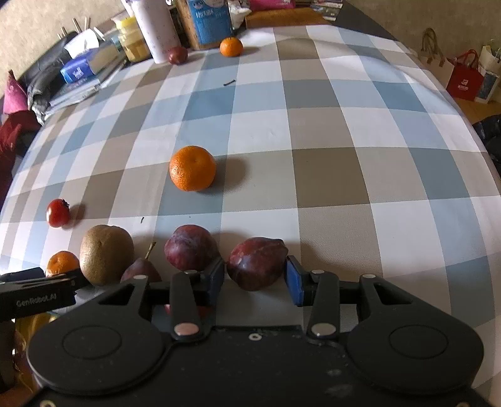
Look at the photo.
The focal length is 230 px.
Operator: What's the distance from my viewpoint to the dark plum, in cm? Digits only.
Robot: 13.0
Operator: How wide must the gripper open to fit around the mandarin, in cm? Digits only.
Robot: 4.5
Operator: In this picture, how far from the camera is the kiwi-like fruit, in cm? Digits only.
Robot: 15.5
Operator: Kindly provide the distance between the kiwi-like fruit @ (106, 254) and the dark plum @ (256, 263). [cm] Digits only.
Robot: 12.2
